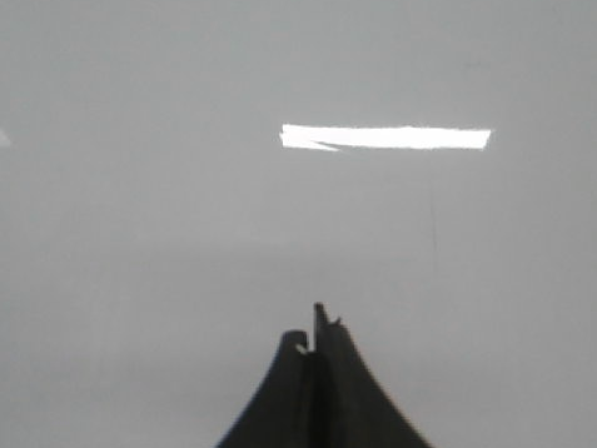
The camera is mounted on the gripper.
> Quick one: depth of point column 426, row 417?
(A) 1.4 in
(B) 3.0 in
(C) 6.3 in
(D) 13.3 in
D
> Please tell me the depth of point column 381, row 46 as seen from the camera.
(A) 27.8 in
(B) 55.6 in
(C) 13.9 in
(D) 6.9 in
C
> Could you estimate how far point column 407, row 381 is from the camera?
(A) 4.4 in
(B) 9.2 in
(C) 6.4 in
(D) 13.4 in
D
